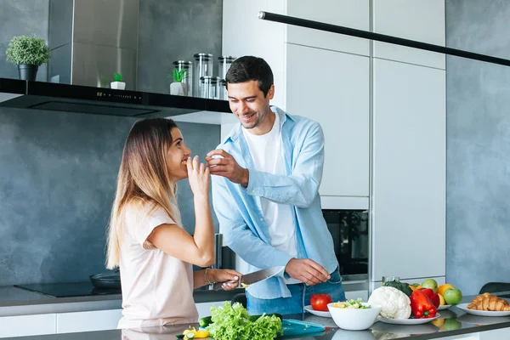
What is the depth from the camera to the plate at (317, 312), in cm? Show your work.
Edges: (304, 308), (331, 315)
True size across the view ~ 8.9 cm
Size in the image = sqrt((331 - 304)**2 + (315 - 308)**2) = 28 px
Focal length ~ 690 px
Distance = focal length * true size / size in the image = 690 * 8.9 / 28 = 219.3 cm
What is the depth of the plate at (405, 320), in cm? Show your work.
Edges: (377, 320), (439, 316)
True size across the view ~ 19.0 cm
Size in the image = sqrt((439 - 377)**2 + (320 - 316)**2) = 62 px
Distance = focal length * true size / size in the image = 690 * 19.0 / 62 = 211.5 cm
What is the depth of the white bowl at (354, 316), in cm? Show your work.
Edges: (327, 306), (380, 310)
True size across the view ~ 15.1 cm
Size in the image = sqrt((380 - 327)**2 + (310 - 306)**2) = 53 px
Distance = focal length * true size / size in the image = 690 * 15.1 / 53 = 196.6 cm
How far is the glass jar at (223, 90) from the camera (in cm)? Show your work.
Edges: (222, 78), (223, 100)
True size across the view ~ 12.2 cm
Size in the image = sqrt((223 - 222)**2 + (100 - 78)**2) = 22 px
Distance = focal length * true size / size in the image = 690 * 12.2 / 22 = 382.6 cm
